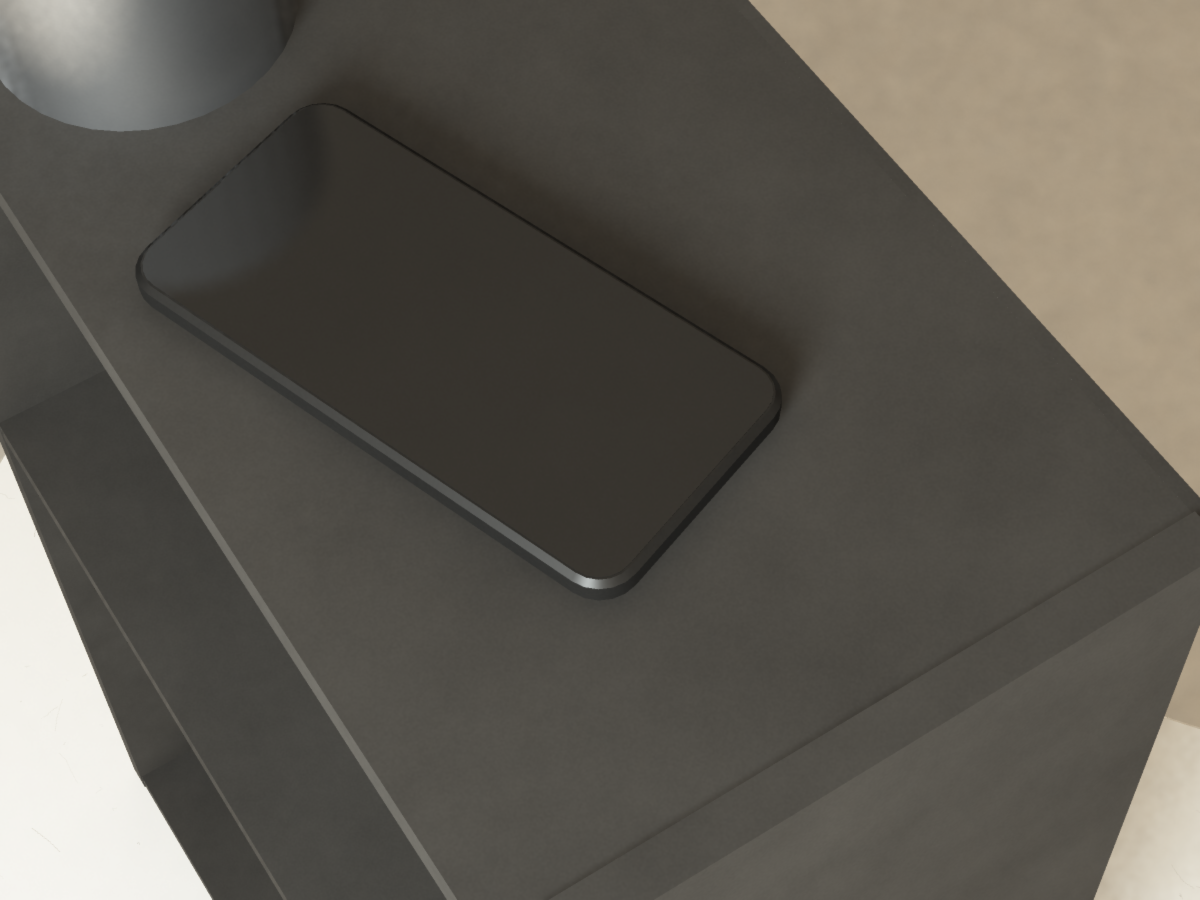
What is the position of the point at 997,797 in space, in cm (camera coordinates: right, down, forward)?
(9.4, 8.2, 58.9)

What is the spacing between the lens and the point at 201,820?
3.962ft

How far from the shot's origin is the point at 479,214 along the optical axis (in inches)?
23.34

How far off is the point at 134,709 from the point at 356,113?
1.990ft

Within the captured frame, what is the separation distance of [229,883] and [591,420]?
0.69m

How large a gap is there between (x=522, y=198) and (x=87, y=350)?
1.277 feet

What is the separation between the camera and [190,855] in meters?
1.20

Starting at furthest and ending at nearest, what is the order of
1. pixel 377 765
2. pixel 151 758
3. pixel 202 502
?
pixel 151 758 → pixel 202 502 → pixel 377 765

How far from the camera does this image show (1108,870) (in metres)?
1.20

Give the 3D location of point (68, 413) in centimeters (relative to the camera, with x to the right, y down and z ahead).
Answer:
(-20.4, -1.4, 95.6)

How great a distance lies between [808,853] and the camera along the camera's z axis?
54.0cm

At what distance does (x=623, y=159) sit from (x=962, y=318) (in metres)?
0.09

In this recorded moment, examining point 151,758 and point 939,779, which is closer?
point 939,779

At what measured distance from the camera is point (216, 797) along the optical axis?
1.21m

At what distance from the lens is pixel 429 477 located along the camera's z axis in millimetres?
554

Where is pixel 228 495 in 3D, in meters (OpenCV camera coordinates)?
(-0.084, 0.010, 0.561)

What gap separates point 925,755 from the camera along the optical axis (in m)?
0.54

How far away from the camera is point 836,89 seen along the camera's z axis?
2.67 m

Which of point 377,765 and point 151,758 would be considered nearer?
point 377,765

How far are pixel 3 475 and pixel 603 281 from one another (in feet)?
2.68

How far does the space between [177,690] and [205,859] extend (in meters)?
0.33

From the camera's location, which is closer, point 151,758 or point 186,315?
point 186,315

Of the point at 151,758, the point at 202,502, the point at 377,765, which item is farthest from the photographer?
the point at 151,758
